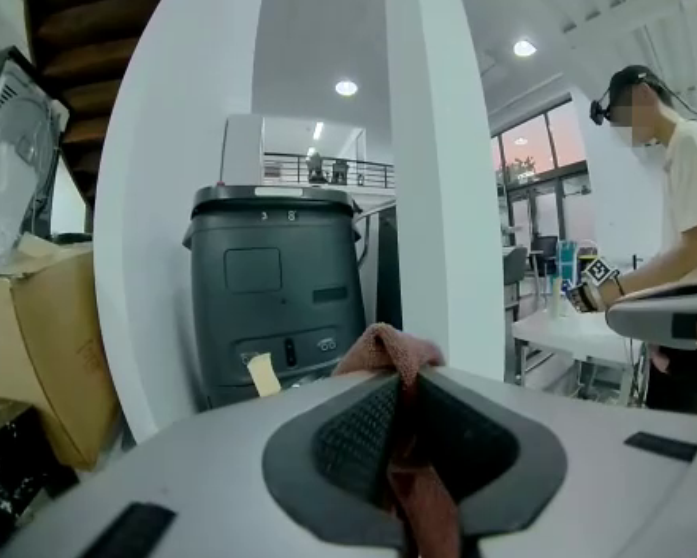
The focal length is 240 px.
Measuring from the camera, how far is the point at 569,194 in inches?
141.99

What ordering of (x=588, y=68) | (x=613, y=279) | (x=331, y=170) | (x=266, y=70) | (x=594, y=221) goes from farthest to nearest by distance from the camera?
1. (x=331, y=170)
2. (x=266, y=70)
3. (x=594, y=221)
4. (x=588, y=68)
5. (x=613, y=279)

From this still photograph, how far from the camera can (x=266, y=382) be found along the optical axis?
376 mm

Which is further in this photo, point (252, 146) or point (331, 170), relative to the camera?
point (331, 170)

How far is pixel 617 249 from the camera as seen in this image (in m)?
2.596

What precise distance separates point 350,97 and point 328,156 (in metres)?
1.518

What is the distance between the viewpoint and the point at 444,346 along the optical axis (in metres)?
0.545

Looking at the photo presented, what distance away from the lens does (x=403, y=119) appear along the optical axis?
606mm

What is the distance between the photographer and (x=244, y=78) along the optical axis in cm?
191.3

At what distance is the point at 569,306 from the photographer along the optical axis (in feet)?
2.546

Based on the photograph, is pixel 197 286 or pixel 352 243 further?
pixel 352 243

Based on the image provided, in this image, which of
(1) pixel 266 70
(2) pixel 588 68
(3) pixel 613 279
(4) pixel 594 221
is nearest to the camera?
(3) pixel 613 279

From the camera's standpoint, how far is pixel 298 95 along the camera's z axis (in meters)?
4.545

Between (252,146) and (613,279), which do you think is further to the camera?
(252,146)

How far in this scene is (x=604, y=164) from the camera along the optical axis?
250.2cm

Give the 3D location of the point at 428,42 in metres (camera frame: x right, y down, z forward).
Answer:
(0.185, -0.648, 0.438)

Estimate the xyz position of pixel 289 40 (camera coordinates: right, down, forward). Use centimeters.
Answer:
(-132.0, -412.9, 308.0)

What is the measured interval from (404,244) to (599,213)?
503.5 cm

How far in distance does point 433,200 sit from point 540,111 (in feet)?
21.214

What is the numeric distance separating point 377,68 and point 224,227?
5223 mm

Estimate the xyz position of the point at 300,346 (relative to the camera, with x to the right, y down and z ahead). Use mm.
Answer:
(-149, 205, 738)

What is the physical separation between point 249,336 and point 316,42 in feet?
16.451

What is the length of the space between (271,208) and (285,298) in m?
0.265
